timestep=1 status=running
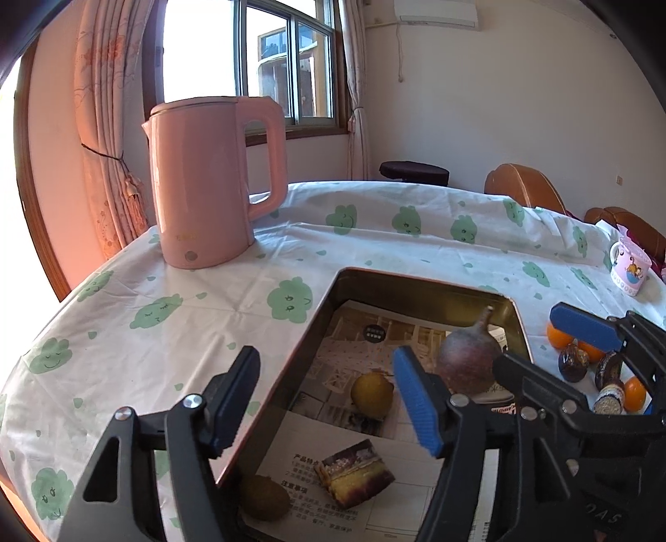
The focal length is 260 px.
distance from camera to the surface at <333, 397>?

Close to 15.7 centimetres.

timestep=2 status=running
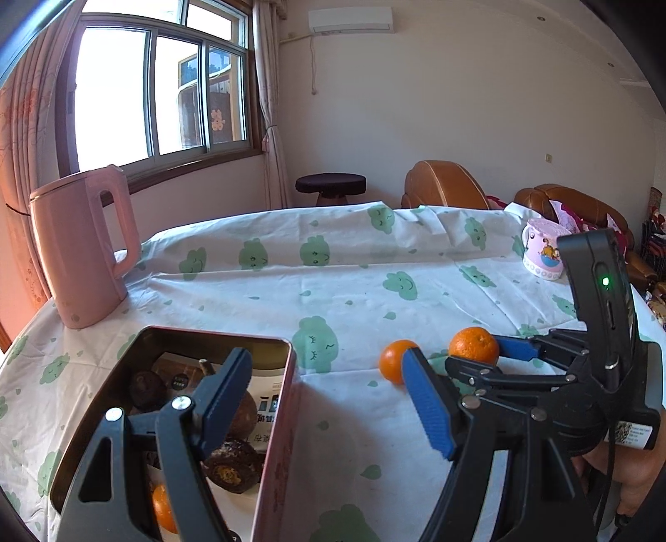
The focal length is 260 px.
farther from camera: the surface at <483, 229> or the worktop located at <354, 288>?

The surface at <483, 229>, I'd say.

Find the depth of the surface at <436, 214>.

That's 40.3 centimetres.

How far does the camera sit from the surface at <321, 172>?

231.0 centimetres, roughly.

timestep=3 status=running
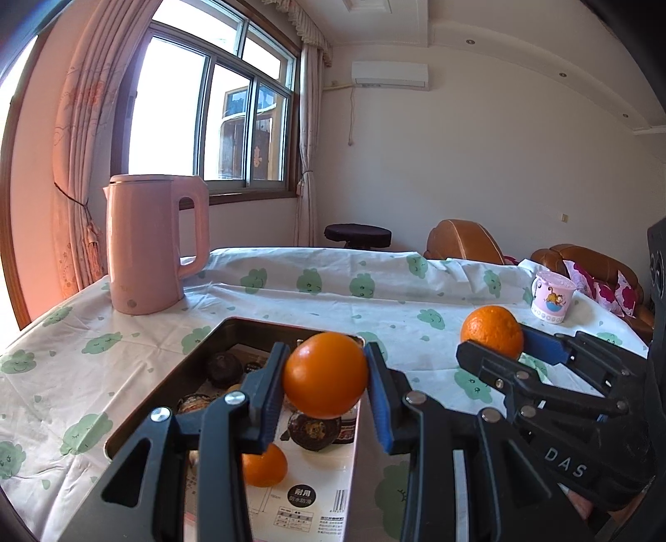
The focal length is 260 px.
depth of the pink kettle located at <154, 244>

The depth is 31.7 centimetres.

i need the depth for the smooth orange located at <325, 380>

That's 9.2 centimetres.

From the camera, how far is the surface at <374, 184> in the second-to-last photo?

Close to 228.8 centimetres.

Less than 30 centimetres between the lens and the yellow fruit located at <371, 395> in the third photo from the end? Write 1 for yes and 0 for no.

1

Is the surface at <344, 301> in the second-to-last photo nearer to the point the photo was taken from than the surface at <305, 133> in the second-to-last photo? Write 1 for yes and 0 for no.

1

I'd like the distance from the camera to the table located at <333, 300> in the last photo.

Roughly 41.1 centimetres.

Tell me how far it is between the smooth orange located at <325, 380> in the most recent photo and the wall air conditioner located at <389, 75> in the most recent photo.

Just about 278.7 centimetres.

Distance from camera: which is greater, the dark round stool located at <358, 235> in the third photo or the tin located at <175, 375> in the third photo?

the dark round stool

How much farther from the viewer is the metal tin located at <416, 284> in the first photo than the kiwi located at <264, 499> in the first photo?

It's 10.8 centimetres deeper.

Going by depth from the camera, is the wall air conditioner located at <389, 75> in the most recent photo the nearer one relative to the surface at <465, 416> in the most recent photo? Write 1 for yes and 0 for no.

0

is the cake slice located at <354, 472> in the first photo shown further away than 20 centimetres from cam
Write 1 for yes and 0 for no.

0

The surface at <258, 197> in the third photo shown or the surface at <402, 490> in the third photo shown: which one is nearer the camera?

It's the surface at <402, 490> in the third photo shown.

